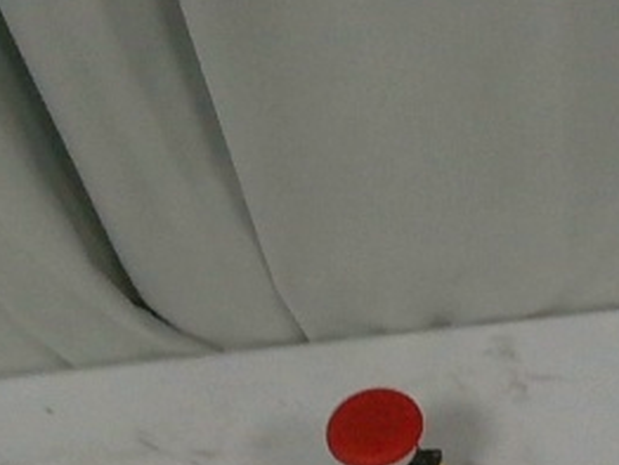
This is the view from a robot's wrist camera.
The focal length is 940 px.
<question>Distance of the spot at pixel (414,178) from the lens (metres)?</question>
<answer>0.395 m</answer>
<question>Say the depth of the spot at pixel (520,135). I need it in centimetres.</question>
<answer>37.6 cm</answer>
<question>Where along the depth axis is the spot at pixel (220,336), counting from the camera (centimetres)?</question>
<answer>49.7 cm</answer>
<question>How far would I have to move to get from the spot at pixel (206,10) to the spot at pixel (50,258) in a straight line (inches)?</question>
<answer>6.3 in</answer>
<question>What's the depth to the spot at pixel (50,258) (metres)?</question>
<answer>0.442 m</answer>
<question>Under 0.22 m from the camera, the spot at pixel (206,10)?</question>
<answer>Nope</answer>
